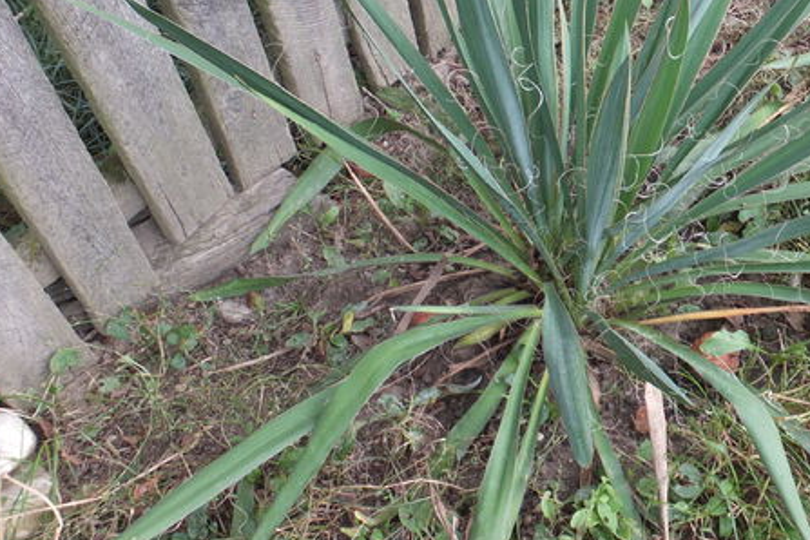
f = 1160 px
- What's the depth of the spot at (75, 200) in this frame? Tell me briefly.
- Roughly 99.4 centimeters.
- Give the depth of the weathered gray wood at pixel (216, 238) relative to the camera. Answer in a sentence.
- Its depth is about 114.7 centimeters.
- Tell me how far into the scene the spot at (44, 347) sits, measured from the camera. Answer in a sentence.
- It's about 103.0 centimeters away.
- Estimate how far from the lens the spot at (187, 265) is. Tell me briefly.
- About 113.0 centimeters.
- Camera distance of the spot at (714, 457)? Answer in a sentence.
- The camera is 99.1 centimeters from the spot at (714, 457).
